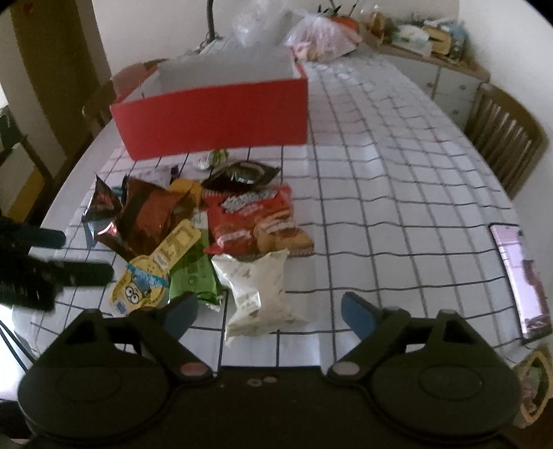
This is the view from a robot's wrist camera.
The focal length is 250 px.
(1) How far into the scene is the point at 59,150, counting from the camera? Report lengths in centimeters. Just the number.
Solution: 159.8
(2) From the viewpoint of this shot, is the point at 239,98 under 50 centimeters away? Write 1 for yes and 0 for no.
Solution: 1
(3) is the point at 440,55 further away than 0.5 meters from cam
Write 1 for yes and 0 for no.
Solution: 1
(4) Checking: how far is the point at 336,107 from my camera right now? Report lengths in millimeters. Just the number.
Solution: 433
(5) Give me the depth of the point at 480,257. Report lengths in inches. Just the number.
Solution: 9.0
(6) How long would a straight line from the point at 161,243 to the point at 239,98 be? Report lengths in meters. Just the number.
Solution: 0.200
